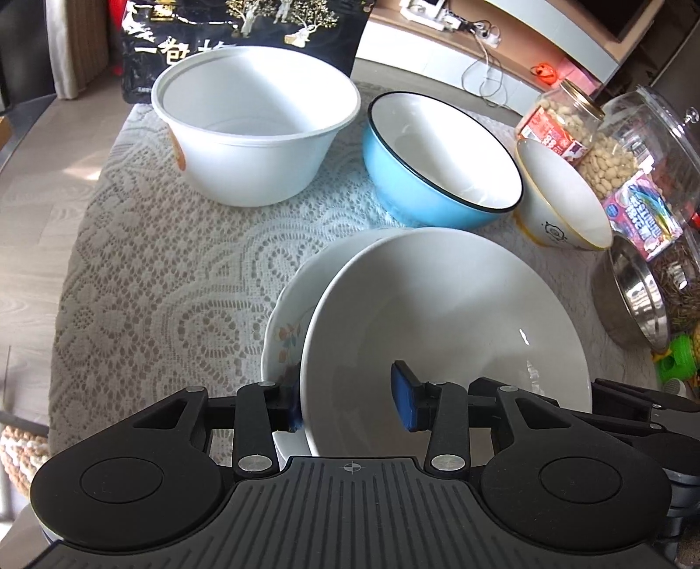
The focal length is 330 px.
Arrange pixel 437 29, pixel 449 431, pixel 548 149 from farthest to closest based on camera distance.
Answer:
pixel 437 29, pixel 548 149, pixel 449 431

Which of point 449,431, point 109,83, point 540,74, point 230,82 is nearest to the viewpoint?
point 449,431

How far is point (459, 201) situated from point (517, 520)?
7.35 inches

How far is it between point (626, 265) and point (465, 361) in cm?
35.4

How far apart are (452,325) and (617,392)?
0.399ft

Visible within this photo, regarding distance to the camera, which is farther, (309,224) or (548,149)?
(548,149)

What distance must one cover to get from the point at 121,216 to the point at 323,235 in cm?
15.4

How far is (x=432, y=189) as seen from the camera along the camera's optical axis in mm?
194

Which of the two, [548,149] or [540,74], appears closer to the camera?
[548,149]

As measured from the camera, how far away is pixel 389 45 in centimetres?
125.3

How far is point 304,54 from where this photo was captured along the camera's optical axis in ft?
0.782

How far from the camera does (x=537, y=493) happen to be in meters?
0.046

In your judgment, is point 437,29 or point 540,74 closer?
point 437,29

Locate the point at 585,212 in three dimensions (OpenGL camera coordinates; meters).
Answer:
(0.285, 0.093, -0.317)

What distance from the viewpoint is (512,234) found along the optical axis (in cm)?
31.5

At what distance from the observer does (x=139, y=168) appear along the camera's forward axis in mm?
214

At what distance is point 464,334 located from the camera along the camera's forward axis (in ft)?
0.614

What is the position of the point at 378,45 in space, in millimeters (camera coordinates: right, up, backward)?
(128, 1172, -1252)

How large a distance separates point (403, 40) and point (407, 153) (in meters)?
1.450

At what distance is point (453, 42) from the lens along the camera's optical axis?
1.252m

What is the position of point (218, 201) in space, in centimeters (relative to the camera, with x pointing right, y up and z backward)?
(-9.5, 6.3, -21.7)

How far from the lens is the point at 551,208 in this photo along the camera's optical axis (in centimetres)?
24.8

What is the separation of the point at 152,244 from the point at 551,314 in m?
0.258
